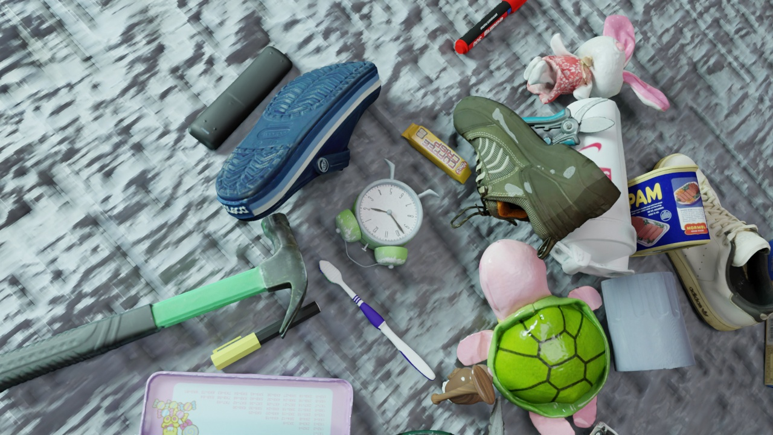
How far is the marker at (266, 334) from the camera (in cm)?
60.0
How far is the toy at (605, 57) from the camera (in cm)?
73.7
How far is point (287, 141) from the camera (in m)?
0.579
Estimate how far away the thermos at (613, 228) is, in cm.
69.4
